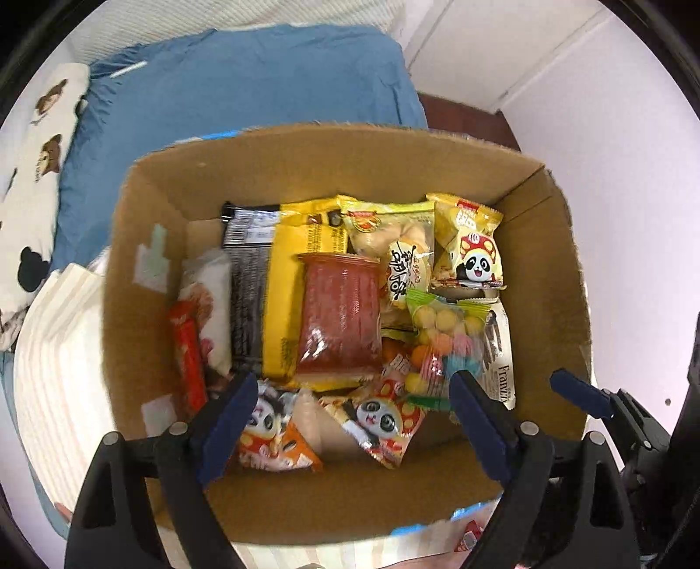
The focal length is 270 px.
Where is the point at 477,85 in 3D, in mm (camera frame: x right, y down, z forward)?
(756, -1342, 1189)

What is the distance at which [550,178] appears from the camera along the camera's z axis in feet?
0.569

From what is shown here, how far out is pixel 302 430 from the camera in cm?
19.8

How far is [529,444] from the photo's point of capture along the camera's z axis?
0.063 m

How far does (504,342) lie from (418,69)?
1607 millimetres

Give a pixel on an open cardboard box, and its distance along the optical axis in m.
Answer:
[145,263], 0.149 m

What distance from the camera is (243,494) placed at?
13.8cm

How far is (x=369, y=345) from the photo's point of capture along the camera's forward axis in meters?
0.175

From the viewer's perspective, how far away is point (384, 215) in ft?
0.661

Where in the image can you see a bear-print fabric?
(31, 153)

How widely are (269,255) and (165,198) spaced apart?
0.106m

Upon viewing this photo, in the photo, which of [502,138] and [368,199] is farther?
[502,138]

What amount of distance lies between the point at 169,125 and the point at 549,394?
1003mm

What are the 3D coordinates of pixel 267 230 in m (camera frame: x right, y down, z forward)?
(-0.069, -0.052, 0.196)

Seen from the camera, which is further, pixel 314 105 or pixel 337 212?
pixel 314 105

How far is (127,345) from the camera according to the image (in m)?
0.124

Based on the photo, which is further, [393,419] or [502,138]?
[502,138]

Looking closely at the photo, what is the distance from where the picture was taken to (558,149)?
110.1cm

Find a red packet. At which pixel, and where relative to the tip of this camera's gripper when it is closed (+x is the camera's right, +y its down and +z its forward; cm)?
[339,315], offset (-1.1, -2.3, 4.2)

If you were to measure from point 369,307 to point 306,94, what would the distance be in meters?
0.771
